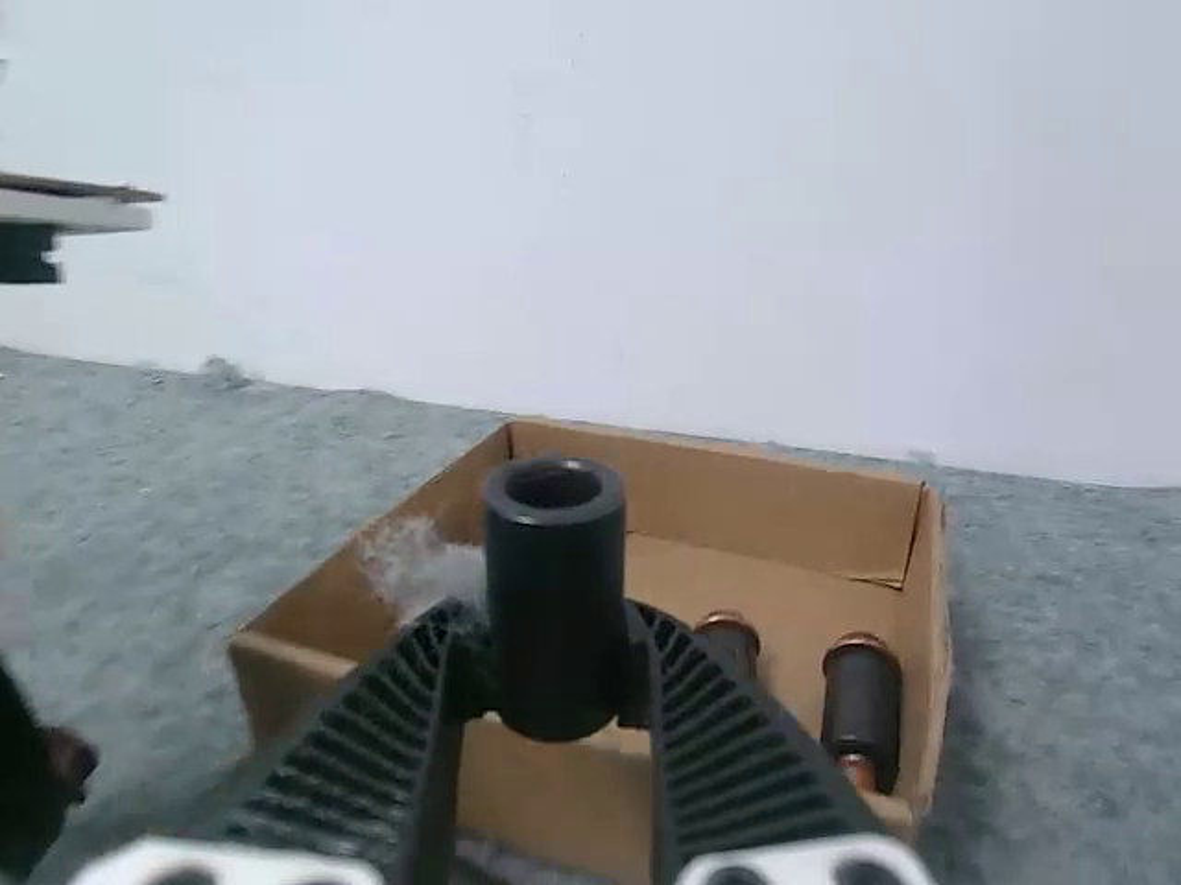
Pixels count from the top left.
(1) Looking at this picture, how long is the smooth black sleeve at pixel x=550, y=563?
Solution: The longest visible dimension of the smooth black sleeve at pixel x=550, y=563 is 39 mm.
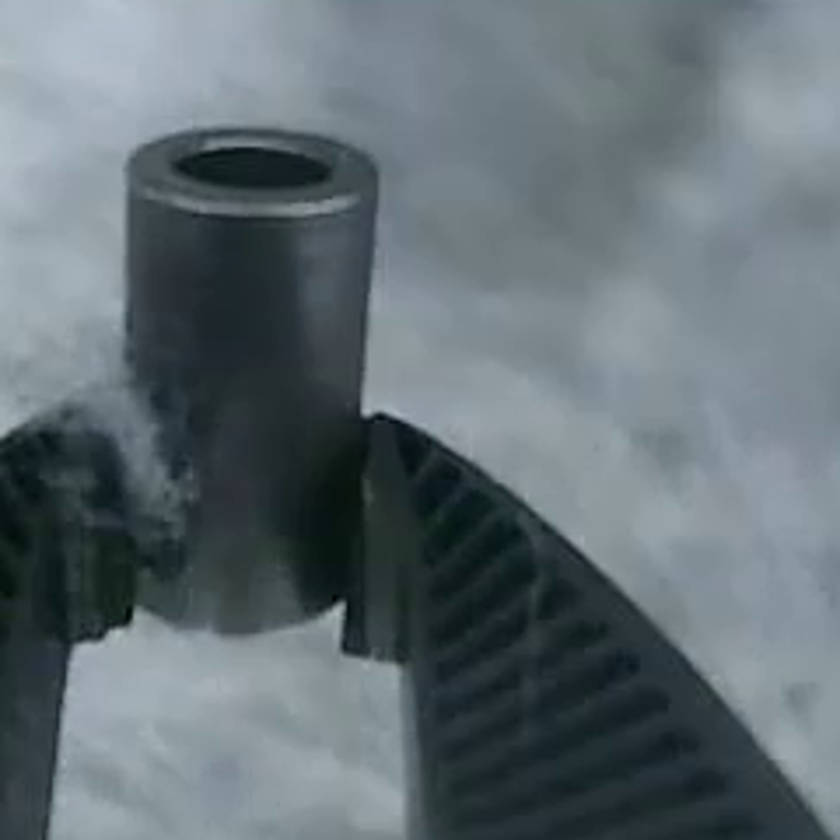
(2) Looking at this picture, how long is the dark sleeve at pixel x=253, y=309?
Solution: The longest visible dimension of the dark sleeve at pixel x=253, y=309 is 38 mm.
